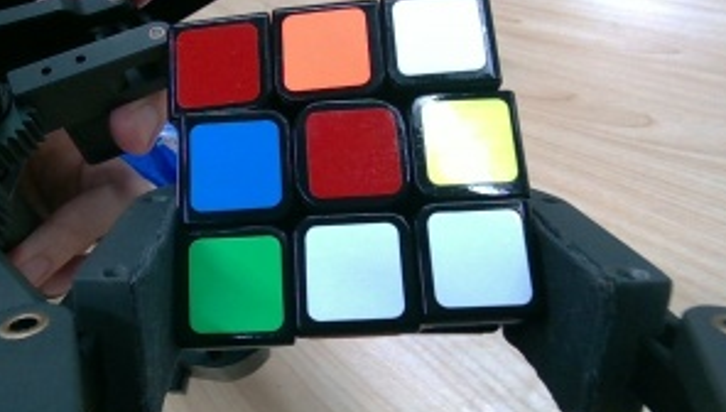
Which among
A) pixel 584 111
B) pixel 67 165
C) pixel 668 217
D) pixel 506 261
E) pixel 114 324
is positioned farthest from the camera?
pixel 584 111

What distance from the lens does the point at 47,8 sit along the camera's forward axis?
0.150 metres

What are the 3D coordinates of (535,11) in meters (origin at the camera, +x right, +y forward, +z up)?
(0.119, 0.383, 0.137)

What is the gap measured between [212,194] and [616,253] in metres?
0.059

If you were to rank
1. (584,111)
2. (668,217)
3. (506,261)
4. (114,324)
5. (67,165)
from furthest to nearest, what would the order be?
(584,111)
(668,217)
(67,165)
(506,261)
(114,324)

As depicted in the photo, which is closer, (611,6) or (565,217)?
(565,217)

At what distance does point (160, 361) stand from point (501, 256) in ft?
0.174

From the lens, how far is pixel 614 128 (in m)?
0.288

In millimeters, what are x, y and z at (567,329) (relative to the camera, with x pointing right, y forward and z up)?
(29, 80, -18)

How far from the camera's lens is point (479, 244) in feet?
0.280

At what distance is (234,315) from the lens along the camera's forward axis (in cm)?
8.1

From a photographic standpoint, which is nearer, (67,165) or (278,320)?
(278,320)

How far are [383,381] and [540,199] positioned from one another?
5.68 inches

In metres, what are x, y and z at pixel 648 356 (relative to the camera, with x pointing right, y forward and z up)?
(0.036, 0.073, -0.019)

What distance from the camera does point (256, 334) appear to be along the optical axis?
0.080 metres

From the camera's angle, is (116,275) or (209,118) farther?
(209,118)

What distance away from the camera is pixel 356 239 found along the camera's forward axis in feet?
0.275

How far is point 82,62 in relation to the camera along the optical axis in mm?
147

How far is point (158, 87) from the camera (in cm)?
16.1

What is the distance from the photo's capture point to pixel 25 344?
0.057 meters

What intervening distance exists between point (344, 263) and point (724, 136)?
258 millimetres

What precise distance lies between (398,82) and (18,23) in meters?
0.128

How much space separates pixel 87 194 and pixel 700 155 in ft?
0.875
